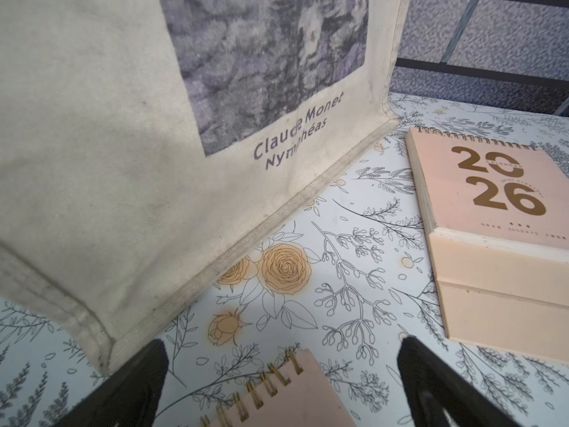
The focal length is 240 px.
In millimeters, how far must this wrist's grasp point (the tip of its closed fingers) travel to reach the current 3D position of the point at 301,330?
66

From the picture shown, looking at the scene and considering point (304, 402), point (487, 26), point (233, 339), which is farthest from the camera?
point (487, 26)

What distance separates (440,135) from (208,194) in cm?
27.1

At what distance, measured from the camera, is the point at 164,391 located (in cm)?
13.2

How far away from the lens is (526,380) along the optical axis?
15.1cm

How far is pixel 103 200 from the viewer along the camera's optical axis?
0.317 ft

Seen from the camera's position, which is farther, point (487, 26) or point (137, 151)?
point (487, 26)

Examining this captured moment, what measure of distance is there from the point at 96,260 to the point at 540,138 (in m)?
0.472

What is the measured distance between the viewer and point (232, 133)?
0.412 feet

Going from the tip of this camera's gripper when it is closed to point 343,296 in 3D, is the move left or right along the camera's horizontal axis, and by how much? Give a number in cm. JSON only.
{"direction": "right", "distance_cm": 4.3}

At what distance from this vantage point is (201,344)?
0.147 m

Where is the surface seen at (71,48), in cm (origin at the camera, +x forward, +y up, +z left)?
(6.8, 4.5, 6.2)

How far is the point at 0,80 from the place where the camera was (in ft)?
0.204

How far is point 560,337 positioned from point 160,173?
26.7cm

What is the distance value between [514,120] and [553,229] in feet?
0.645

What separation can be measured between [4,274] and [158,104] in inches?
3.19

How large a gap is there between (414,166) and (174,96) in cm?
23.7

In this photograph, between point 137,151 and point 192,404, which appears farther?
point 192,404

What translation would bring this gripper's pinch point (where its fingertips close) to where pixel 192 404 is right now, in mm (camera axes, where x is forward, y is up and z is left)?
(35, -48, 49)

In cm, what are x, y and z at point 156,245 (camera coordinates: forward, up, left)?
(12.6, -1.6, 6.8)

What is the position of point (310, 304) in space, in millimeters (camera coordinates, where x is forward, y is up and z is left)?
(167, -59, -18)

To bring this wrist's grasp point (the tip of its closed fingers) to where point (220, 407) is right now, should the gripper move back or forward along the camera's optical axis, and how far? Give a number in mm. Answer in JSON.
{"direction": "forward", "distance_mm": 35}

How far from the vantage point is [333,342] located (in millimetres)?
154

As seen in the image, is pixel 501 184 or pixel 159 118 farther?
pixel 501 184

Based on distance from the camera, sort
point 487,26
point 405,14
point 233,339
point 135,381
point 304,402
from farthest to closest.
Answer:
point 487,26
point 405,14
point 233,339
point 304,402
point 135,381

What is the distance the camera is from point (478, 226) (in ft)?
0.672

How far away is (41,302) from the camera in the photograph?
3.97 inches
